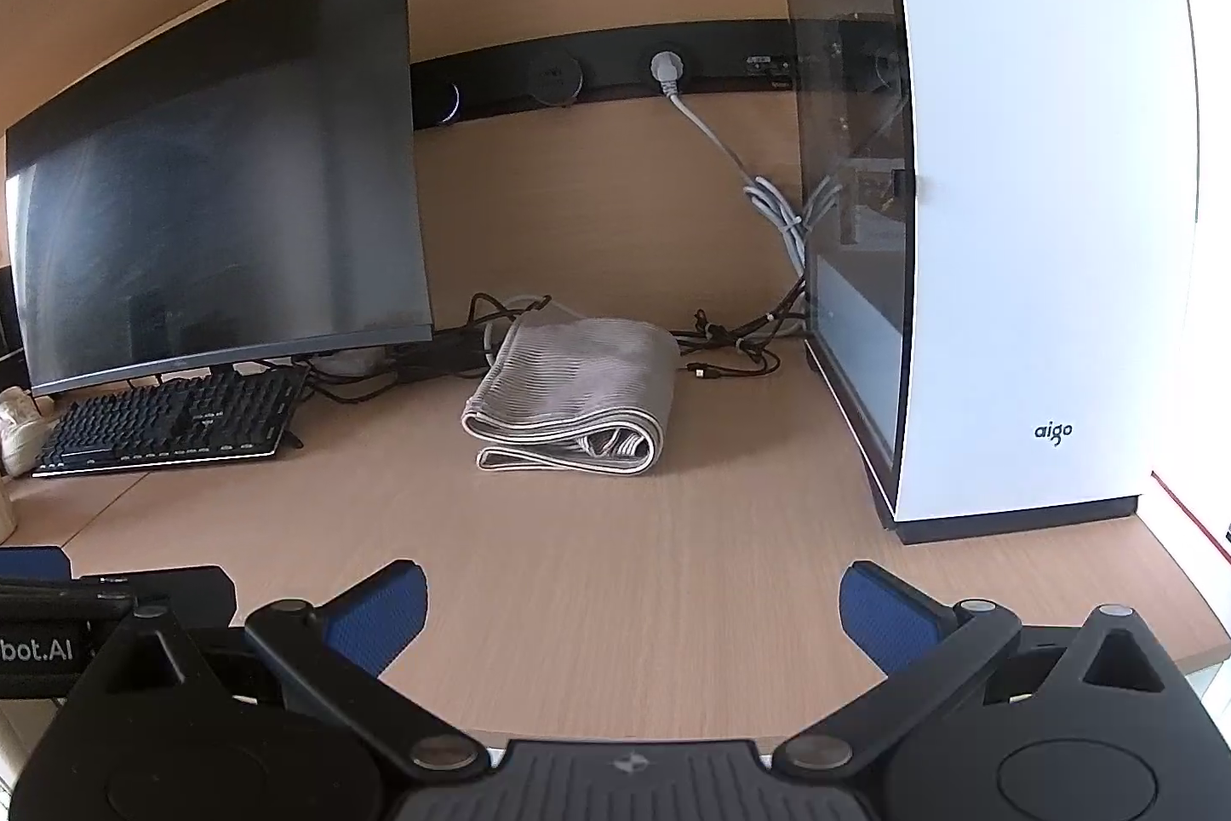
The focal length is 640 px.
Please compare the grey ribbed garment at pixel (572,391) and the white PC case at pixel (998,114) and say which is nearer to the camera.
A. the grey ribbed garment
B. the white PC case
B. the white PC case
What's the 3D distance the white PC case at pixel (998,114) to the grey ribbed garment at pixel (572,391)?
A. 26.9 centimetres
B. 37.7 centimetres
B. 37.7 centimetres
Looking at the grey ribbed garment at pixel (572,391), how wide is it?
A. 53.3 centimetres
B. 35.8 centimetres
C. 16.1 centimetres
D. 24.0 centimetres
C. 16.1 centimetres
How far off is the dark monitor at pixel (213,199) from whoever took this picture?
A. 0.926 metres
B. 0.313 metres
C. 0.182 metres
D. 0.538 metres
D. 0.538 metres
